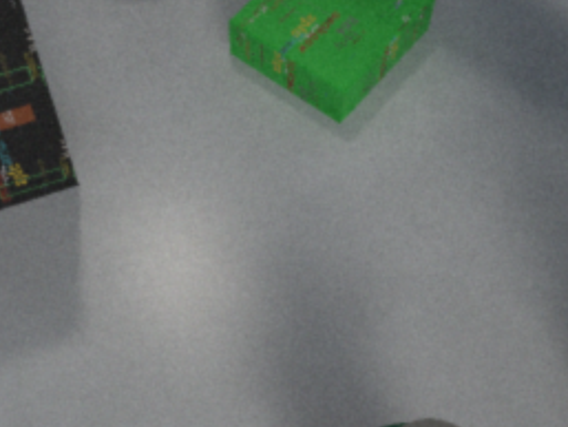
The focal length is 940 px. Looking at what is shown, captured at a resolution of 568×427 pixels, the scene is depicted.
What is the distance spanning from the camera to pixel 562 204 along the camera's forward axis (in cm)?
47.2

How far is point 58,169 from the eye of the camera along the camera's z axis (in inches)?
17.73

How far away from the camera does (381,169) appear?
479 millimetres

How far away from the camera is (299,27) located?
19.15 inches
